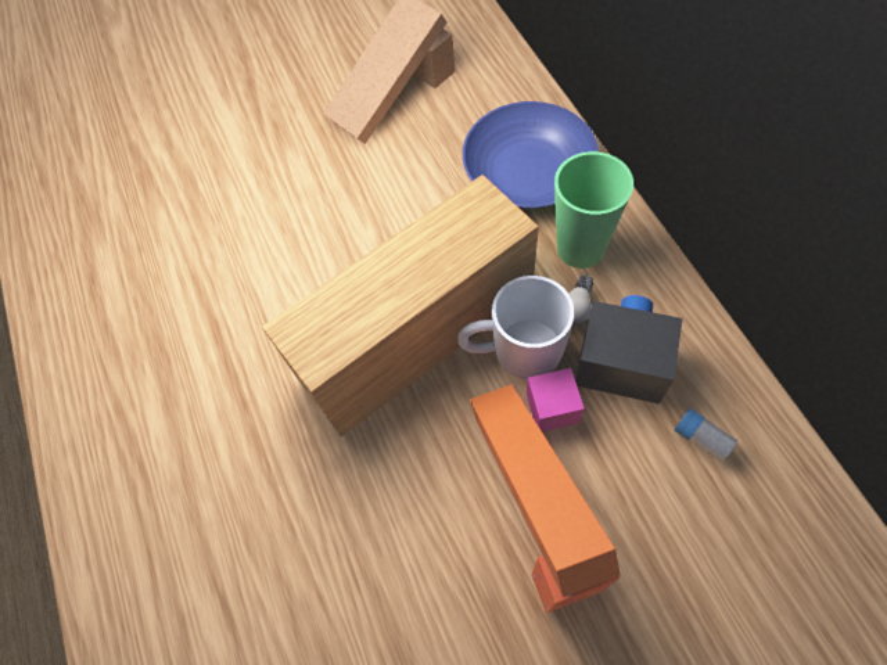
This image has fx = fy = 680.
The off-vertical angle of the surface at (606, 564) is 35 deg.
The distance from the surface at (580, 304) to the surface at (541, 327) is 1.9 in.
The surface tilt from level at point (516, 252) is 89 deg.
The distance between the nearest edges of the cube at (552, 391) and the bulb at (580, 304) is 2.4 in.
